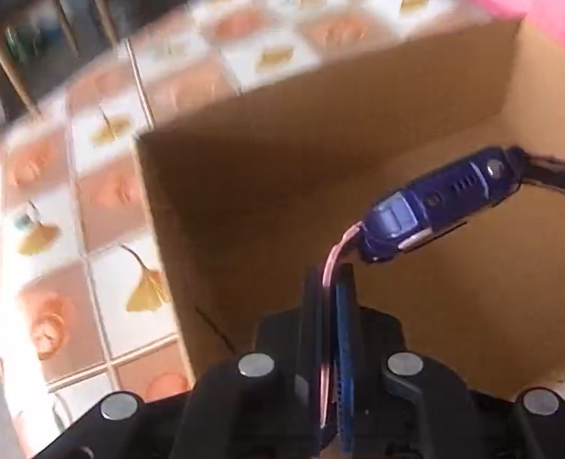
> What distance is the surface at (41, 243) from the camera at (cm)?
That's 36.9 cm.
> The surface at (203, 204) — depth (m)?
I'd say 0.323 m.
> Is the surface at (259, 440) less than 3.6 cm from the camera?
no
